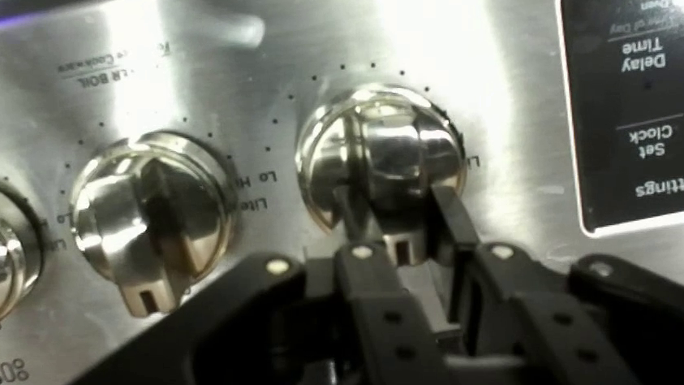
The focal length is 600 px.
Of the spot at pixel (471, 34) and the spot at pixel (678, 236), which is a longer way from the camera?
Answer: The spot at pixel (678, 236) sits farther back.
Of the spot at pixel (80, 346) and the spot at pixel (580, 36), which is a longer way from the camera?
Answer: The spot at pixel (80, 346) sits farther back.
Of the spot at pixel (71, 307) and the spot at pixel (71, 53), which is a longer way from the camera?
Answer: The spot at pixel (71, 307) sits farther back.
